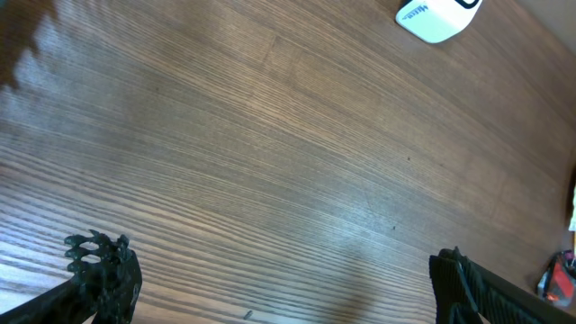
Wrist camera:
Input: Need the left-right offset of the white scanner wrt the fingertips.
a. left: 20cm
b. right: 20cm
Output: b
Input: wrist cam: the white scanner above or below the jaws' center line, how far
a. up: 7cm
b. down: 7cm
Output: a
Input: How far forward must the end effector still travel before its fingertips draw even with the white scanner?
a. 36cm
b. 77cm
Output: a
